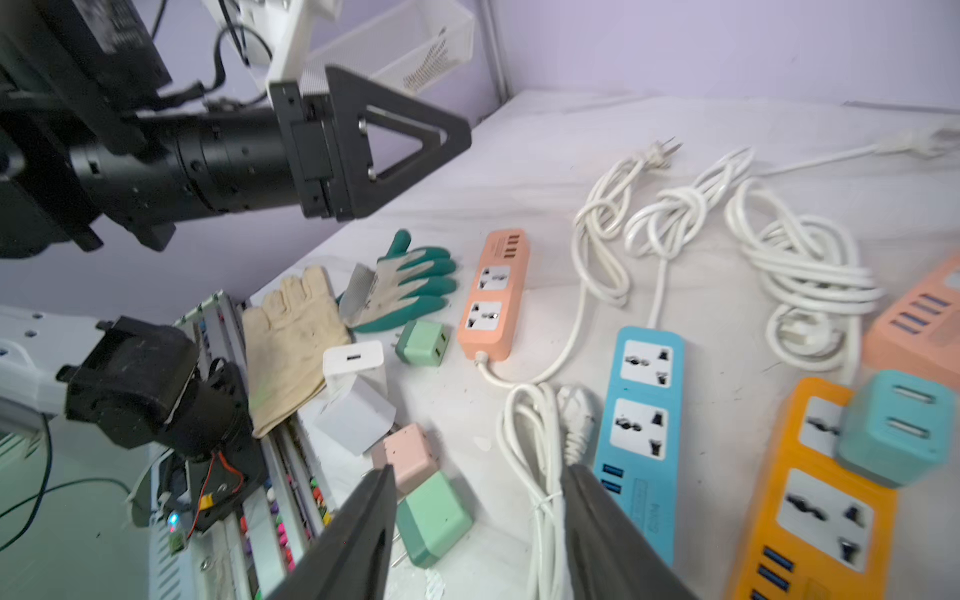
The socket strip at x=491, y=313 sits on which side of the fingers, left or right? Tell me briefly.
Answer: Right!
the move, not forward, that aims the claw at the orange power strip at x=818, y=536? Answer in a sentence.
Answer: Move 7.2 inches to the right and 3.9 inches down.
Would you say the blue power strip at x=638, y=451 is left or right of the gripper? Answer in a sentence.
Answer: It's right for the blue power strip at x=638, y=451.
